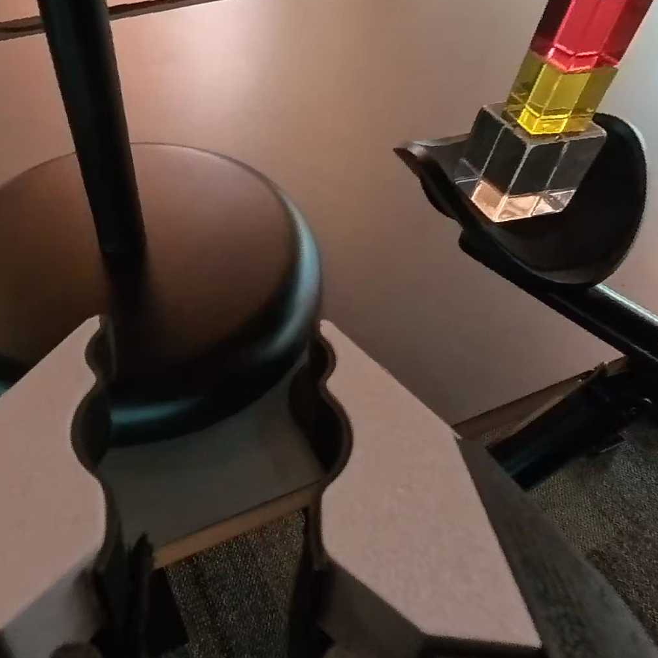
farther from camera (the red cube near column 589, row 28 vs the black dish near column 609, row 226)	black dish
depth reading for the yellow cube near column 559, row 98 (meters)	0.245
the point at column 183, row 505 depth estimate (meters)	0.242
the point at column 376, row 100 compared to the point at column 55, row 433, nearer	point at column 55, row 433
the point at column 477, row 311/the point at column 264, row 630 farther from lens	point at column 264, row 630
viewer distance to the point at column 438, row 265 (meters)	0.378
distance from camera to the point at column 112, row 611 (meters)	0.068
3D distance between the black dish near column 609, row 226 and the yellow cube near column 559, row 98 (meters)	0.066
